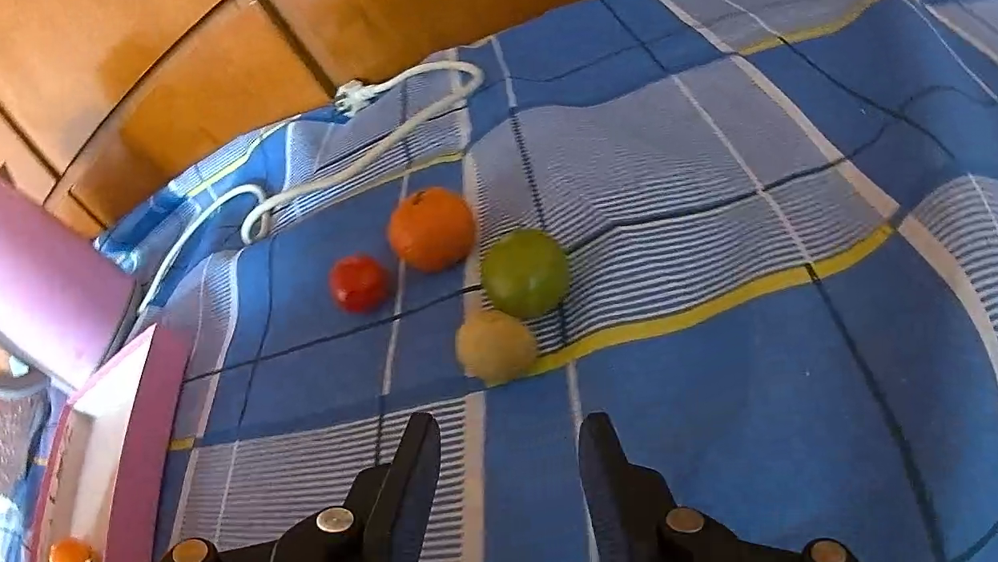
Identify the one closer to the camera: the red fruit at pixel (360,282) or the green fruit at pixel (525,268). The green fruit
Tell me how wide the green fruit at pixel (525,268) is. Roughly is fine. 31 millimeters
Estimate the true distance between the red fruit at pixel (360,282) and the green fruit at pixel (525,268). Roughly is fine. 90 millimeters
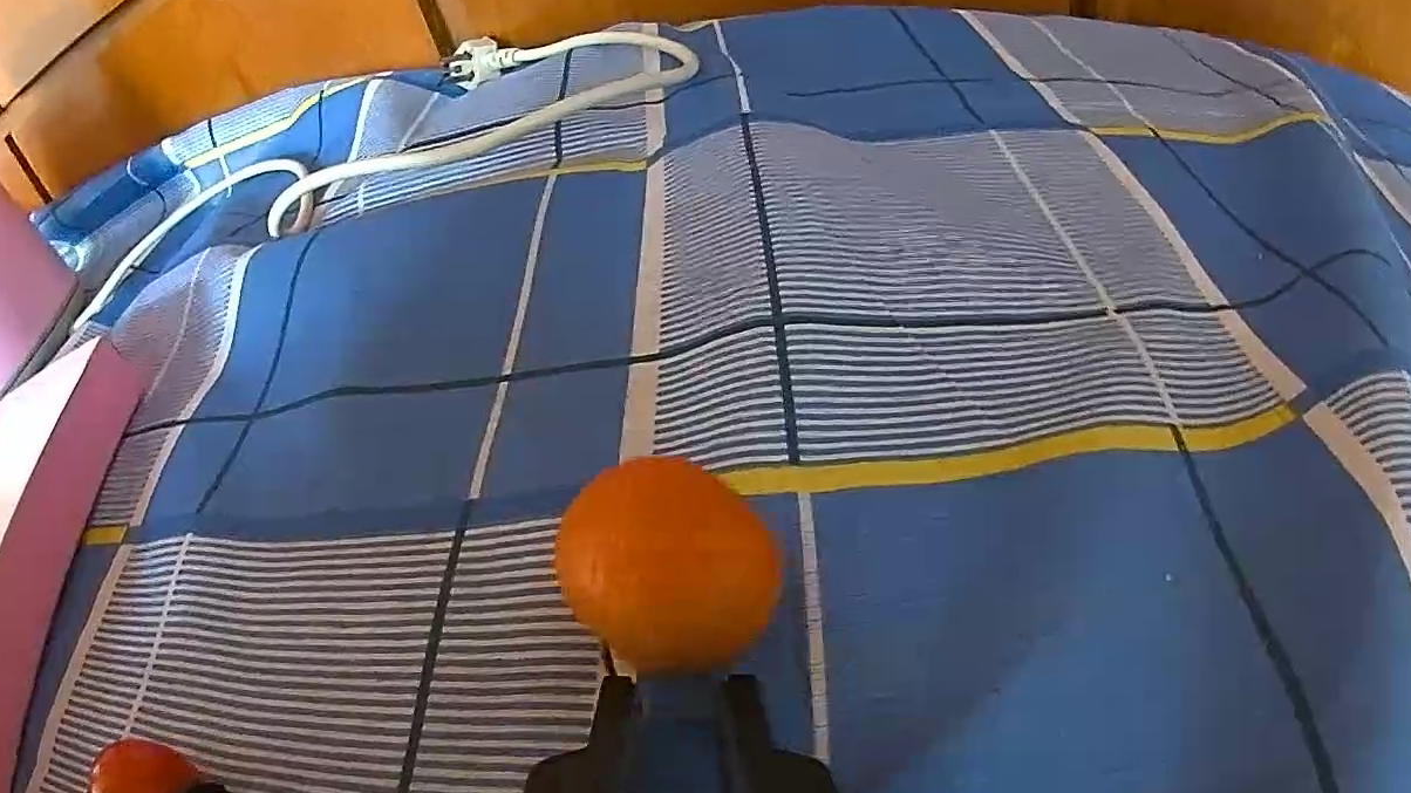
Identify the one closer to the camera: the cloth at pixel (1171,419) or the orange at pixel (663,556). The orange
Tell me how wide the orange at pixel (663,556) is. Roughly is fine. 38 millimeters
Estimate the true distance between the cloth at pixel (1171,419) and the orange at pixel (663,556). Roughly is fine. 127 millimeters
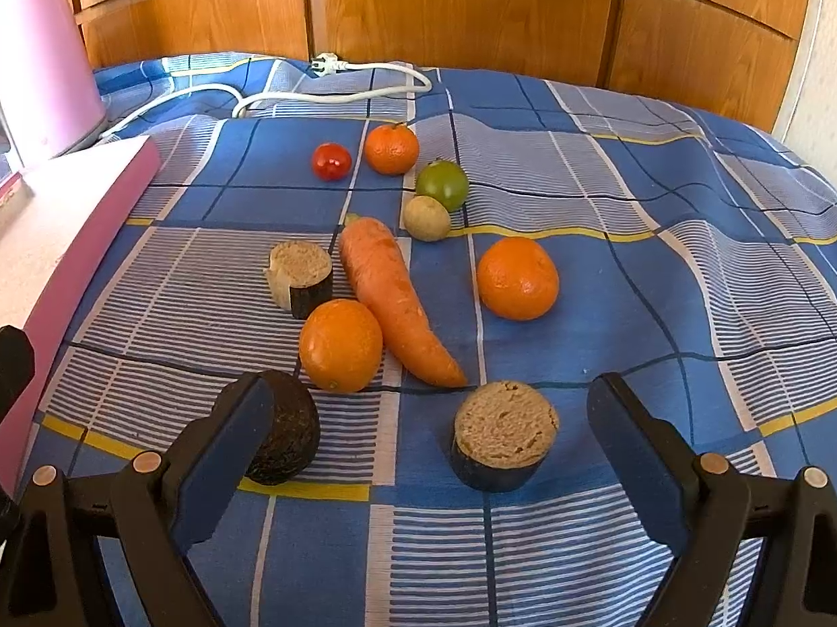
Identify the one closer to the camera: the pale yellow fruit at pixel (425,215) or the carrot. The carrot
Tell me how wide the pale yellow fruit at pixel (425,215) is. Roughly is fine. 26 millimeters
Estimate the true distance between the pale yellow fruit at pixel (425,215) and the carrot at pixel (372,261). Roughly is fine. 55 millimeters
